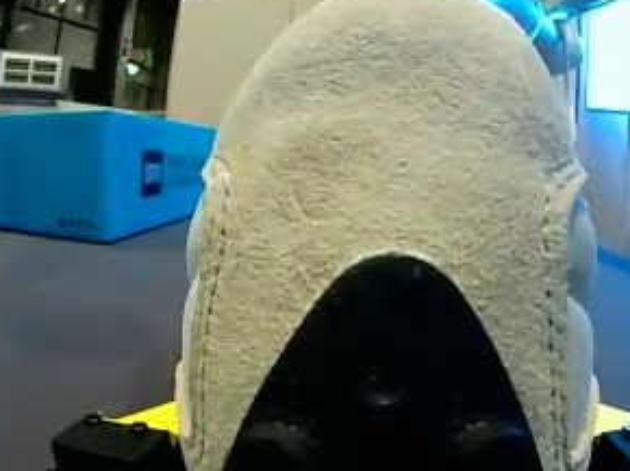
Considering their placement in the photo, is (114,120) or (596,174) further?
(596,174)

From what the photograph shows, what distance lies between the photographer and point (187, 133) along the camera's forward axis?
643 mm

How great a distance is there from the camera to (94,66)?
223.46 inches

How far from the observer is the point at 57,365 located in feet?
0.646

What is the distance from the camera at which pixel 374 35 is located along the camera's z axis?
72 millimetres

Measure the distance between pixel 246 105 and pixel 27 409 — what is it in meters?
0.164

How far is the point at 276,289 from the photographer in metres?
0.067

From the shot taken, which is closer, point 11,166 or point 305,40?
point 305,40

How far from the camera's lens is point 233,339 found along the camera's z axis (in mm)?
67

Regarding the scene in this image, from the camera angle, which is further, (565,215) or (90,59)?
(90,59)

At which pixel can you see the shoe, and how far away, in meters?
[383, 320], 0.058 meters

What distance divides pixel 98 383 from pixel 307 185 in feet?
0.562

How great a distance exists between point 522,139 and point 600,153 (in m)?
2.231

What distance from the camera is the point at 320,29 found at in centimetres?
7.5

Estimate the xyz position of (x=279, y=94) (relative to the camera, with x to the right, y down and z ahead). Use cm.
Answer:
(-0.7, -2.4, 7.6)

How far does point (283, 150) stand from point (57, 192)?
19.01 inches

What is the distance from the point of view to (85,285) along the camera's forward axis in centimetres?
32.4

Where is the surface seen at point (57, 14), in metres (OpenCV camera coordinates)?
(-3.614, -2.881, 4.989)
